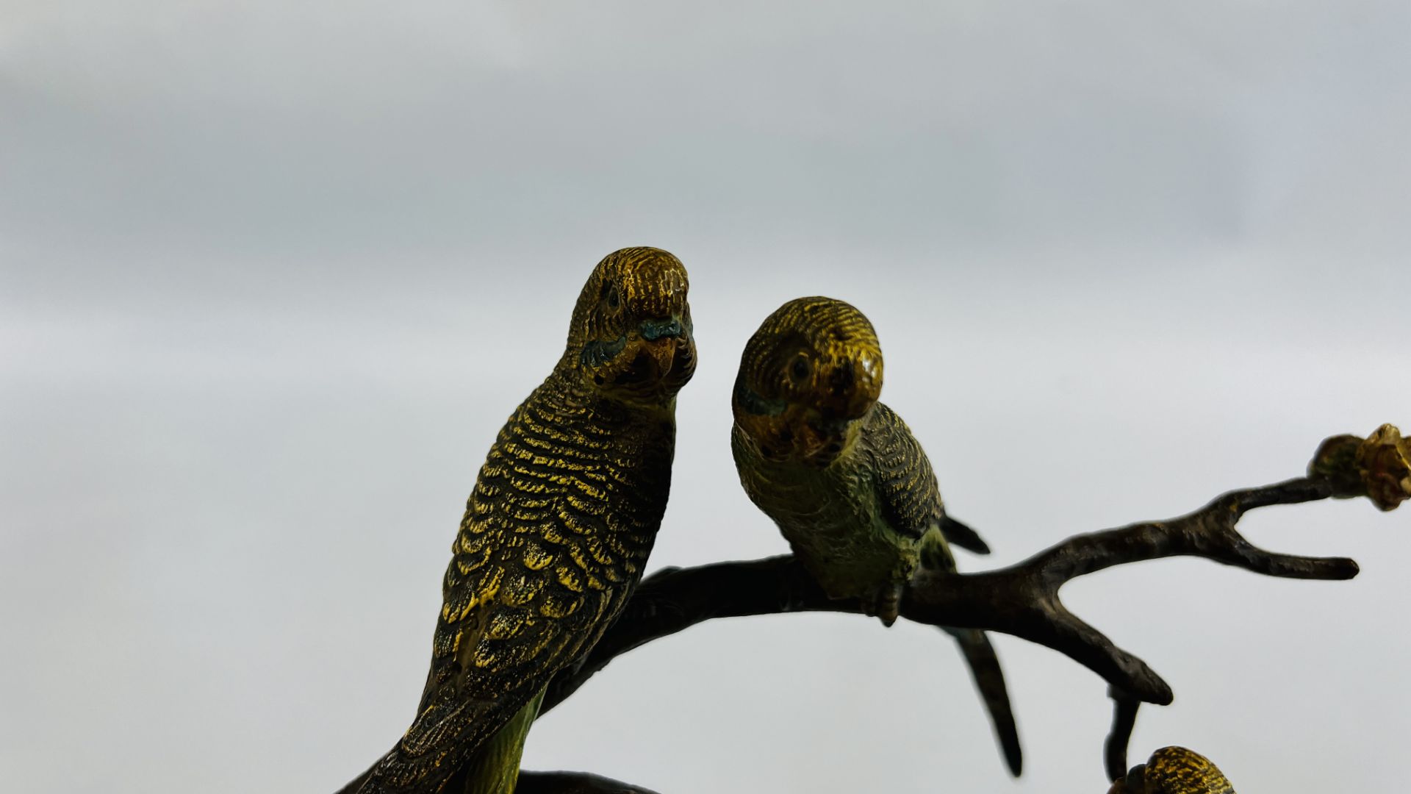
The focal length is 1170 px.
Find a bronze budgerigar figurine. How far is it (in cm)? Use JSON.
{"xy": [849, 472], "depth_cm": 18.0}
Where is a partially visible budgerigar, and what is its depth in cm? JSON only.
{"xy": [552, 527], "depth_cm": 17.9}
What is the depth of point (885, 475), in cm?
18.5
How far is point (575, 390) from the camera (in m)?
0.190
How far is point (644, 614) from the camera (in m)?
0.208
